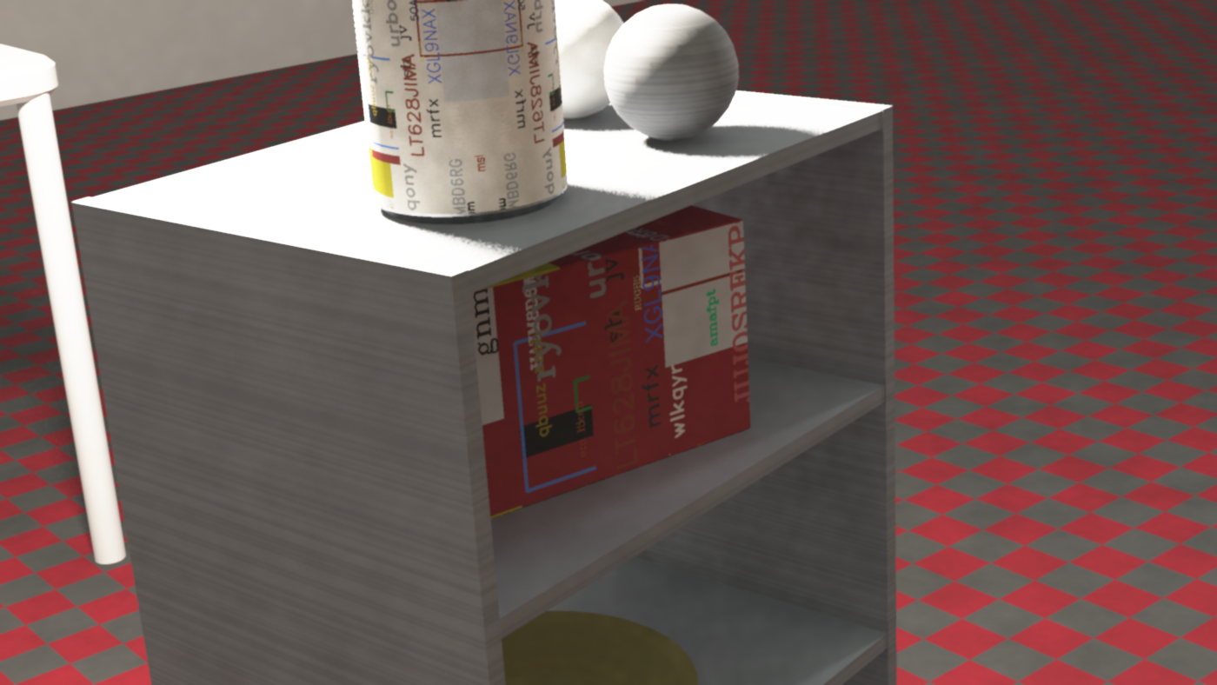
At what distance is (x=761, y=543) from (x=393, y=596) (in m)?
0.296

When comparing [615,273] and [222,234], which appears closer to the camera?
[222,234]

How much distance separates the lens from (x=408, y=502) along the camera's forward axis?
24.96 inches

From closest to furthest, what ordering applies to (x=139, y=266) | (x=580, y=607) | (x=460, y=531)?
(x=460, y=531) < (x=139, y=266) < (x=580, y=607)

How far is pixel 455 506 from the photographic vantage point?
0.618 meters

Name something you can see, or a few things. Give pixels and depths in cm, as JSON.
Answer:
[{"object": "ball", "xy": [671, 72], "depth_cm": 71.9}]

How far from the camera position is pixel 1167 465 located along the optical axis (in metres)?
1.687

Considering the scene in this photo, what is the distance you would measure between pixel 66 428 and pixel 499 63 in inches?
57.21

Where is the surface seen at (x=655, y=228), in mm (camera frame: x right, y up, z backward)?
(20, 48, -750)

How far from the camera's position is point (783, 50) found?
12.650 ft

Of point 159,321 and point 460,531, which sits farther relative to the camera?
point 159,321

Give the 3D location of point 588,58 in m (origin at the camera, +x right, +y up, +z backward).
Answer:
(-0.009, 0.124, -0.775)

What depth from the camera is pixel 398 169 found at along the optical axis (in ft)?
2.113

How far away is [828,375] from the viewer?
844 mm

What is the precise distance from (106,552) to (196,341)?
39.30 inches

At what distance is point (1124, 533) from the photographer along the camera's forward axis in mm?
1558

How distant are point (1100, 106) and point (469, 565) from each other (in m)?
2.742

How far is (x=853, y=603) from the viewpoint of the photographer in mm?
879
